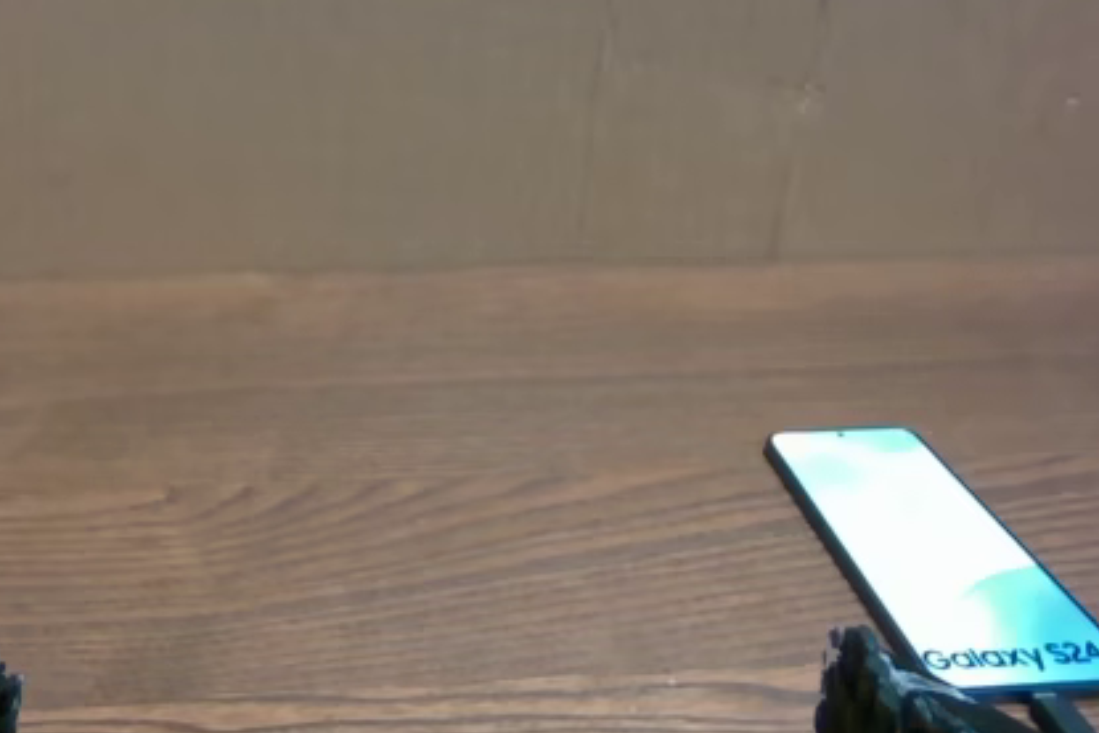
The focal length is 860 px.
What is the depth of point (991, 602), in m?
0.326
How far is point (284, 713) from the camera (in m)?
0.293
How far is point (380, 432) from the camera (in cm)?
44.1
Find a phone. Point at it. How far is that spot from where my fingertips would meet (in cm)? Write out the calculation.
Where the fingertips would meet: pixel (416, 684), depth ≈ 9.5 cm
Phone: pixel (991, 628), depth ≈ 31.4 cm
Forward = object depth - fingertip depth = 31.4 - 9.5 = 21.9 cm
Right of the fingertips ≈ 20.9 cm
Down from the fingertips ≈ 5.8 cm
Total distance = √(forward² + right² + down²) = √(21.9² + 20.9² + 5.8²) = 30.8 cm
